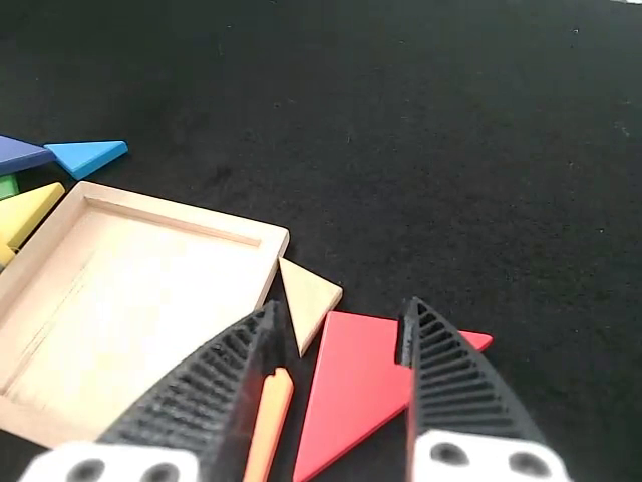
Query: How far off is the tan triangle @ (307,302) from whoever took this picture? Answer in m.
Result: Roughly 0.191 metres.
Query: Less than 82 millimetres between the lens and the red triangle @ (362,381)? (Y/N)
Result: N.
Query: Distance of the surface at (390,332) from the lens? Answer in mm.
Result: 182 millimetres.
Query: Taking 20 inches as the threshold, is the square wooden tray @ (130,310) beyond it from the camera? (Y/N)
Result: N.
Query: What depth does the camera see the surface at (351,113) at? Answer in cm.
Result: That's 26.0 centimetres.
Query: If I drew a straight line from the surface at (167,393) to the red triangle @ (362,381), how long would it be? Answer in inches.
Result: About 3.8 inches apart.
